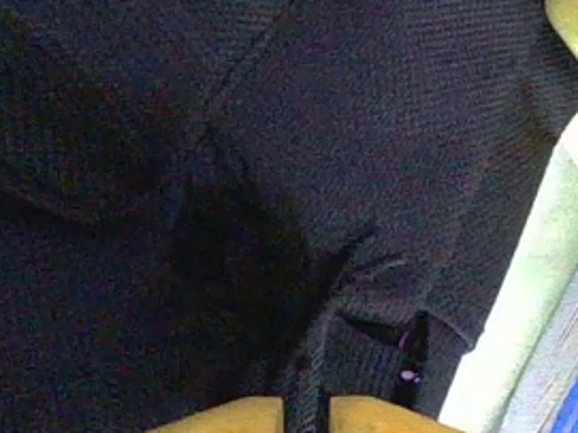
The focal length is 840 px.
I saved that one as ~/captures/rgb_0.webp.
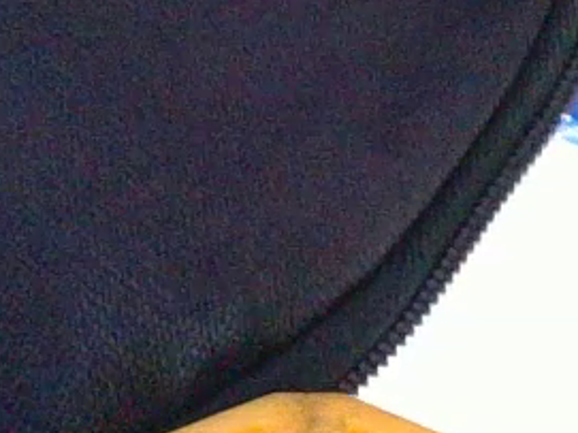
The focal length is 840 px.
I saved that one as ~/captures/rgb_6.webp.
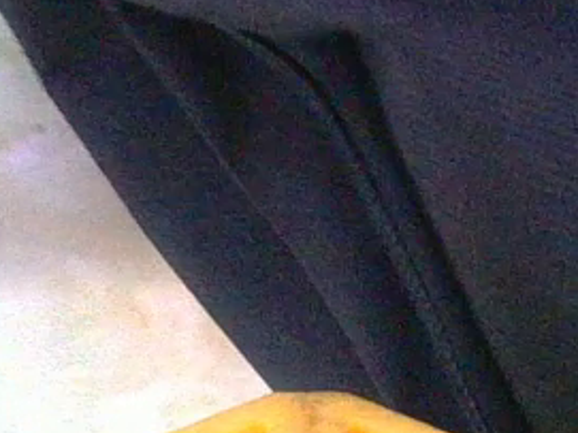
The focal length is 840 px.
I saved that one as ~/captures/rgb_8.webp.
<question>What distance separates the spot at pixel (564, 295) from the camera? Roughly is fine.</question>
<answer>Approximately 116 millimeters</answer>
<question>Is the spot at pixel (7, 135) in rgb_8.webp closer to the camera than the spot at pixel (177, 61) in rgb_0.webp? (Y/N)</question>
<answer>N</answer>
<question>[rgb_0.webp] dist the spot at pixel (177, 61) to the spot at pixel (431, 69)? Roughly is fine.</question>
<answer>Approximately 39 millimeters</answer>
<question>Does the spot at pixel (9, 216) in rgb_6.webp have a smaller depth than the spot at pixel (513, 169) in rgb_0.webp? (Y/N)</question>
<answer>Y</answer>
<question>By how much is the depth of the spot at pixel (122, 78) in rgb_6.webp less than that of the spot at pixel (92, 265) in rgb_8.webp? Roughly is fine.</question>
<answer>32 millimeters</answer>
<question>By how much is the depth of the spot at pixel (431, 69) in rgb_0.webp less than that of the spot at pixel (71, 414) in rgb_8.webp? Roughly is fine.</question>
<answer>33 millimeters</answer>
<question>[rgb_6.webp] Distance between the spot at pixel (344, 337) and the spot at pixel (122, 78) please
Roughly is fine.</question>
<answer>Approximately 48 millimeters</answer>
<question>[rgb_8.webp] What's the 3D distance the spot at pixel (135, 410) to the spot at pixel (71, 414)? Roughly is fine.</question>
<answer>Approximately 11 millimeters</answer>
